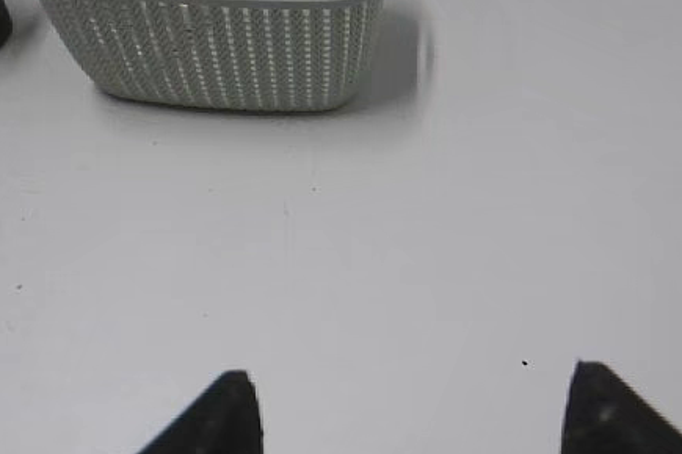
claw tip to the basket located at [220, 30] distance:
363 mm.
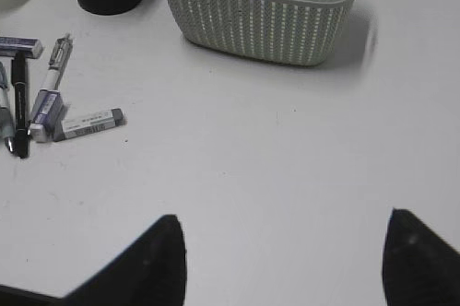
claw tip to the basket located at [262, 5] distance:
359 mm.
